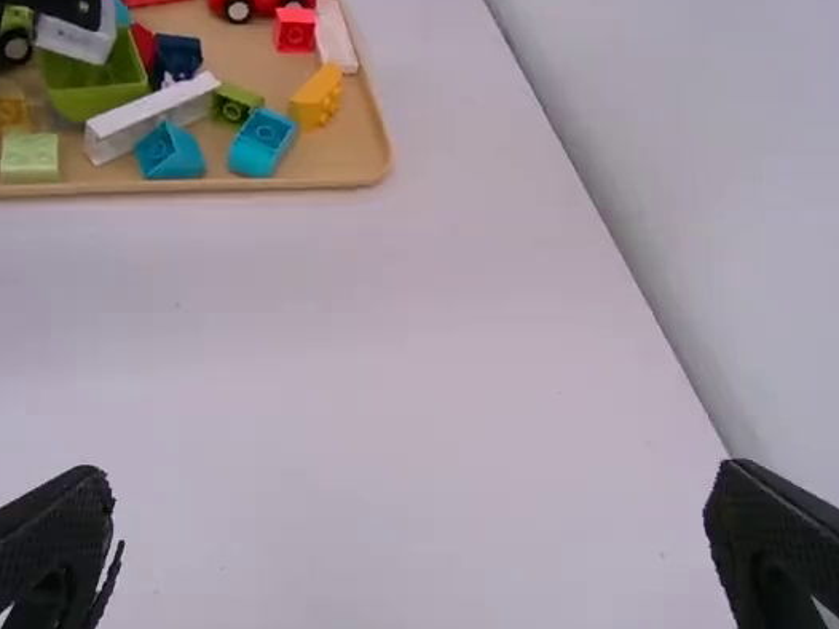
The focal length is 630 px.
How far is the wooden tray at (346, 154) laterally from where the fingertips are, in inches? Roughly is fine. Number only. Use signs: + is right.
-2
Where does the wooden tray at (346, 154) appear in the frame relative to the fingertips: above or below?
Above.
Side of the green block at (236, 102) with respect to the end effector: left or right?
left
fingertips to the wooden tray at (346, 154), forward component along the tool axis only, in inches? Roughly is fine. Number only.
16
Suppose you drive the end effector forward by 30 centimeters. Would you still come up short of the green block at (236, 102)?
Yep.
